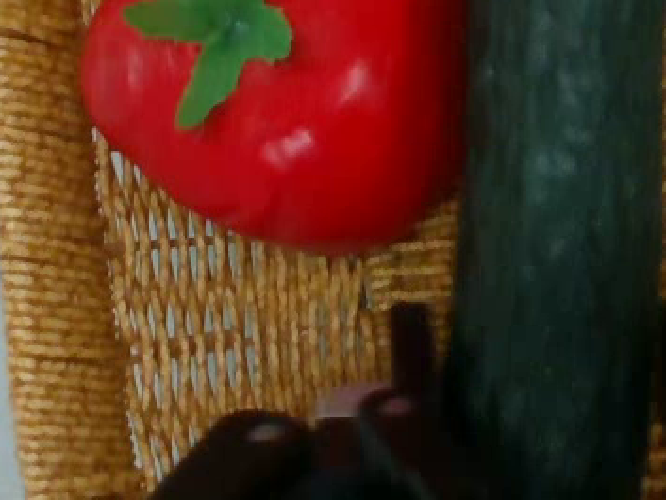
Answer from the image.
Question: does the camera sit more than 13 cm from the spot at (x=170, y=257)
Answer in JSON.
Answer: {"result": true}

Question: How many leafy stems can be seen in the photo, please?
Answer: Just one

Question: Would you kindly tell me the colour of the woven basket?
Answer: Golden brown

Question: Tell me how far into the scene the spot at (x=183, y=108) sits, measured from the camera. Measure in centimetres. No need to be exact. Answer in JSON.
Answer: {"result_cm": 21}

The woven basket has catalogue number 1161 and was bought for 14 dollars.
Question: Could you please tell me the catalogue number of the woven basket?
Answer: 1161

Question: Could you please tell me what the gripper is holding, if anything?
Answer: The gripper does not appear to be holding anything.

